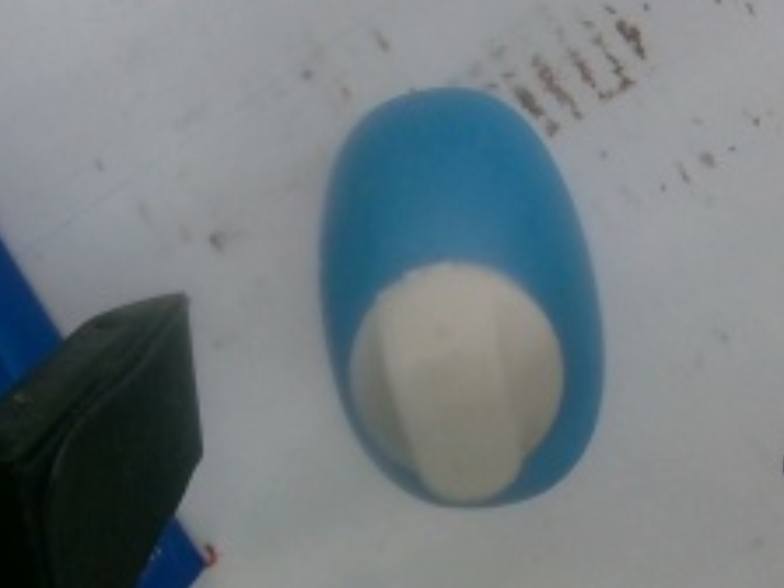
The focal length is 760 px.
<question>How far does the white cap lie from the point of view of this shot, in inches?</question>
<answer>Roughly 4.3 inches.</answer>
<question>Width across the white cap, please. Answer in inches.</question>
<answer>Roughly 1.2 inches.</answer>
